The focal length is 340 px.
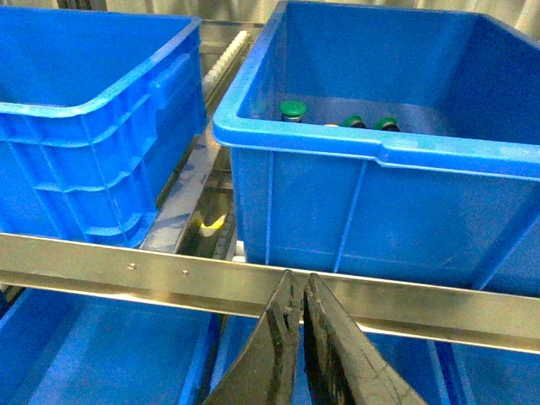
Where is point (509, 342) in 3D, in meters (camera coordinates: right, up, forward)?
(0.229, -0.129, 0.317)

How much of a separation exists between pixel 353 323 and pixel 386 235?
0.23 metres

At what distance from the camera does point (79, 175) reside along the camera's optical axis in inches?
11.71

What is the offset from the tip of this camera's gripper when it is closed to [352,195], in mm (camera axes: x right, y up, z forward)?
(56, 30, 160)

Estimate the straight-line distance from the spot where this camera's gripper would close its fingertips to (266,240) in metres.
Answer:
0.21

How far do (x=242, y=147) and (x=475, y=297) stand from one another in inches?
9.61

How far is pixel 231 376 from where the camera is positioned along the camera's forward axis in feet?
0.20

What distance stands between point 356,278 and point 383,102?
0.50 m

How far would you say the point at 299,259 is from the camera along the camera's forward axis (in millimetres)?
323

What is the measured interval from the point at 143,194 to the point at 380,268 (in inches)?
10.11

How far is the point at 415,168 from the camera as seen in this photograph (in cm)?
22.4

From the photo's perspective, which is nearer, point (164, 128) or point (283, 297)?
point (283, 297)

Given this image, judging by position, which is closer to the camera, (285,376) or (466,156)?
(285,376)

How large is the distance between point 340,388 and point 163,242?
0.32 m

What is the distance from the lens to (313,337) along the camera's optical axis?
81 millimetres

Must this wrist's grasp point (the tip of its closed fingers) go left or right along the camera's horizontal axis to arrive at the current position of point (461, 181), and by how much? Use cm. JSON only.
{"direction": "right", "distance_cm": 12.7}

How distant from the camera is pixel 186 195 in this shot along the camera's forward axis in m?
0.41

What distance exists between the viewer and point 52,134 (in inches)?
10.64

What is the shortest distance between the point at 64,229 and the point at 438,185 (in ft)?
1.15

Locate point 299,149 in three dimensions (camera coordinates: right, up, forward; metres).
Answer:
(0.022, 0.039, 0.232)

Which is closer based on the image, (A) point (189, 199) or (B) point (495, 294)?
(B) point (495, 294)

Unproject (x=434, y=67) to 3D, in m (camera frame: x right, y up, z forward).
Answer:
(0.311, 0.261, 0.628)

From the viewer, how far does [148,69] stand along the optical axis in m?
0.34

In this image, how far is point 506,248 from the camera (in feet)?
0.90

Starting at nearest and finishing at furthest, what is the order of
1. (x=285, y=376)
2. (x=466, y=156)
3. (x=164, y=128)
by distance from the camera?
(x=285, y=376), (x=466, y=156), (x=164, y=128)

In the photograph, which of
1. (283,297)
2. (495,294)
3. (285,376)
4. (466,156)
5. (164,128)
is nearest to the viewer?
(285,376)

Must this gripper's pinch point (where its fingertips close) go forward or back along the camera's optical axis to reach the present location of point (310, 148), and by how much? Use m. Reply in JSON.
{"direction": "forward", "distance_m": 0.128}
